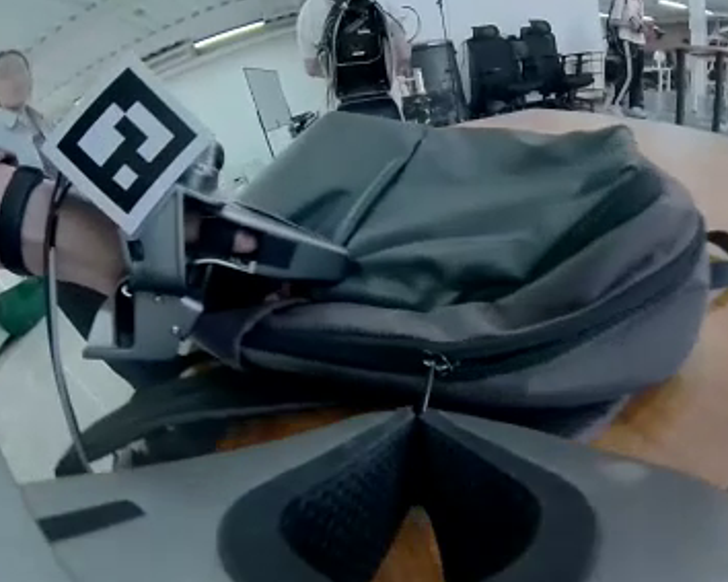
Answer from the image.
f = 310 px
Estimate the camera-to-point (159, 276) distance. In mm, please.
164 mm
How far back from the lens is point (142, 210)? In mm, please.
142 mm
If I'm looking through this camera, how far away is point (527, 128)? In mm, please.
677 mm
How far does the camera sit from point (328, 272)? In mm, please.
223 mm
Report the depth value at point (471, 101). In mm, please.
3170 mm
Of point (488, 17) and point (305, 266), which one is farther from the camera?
point (488, 17)
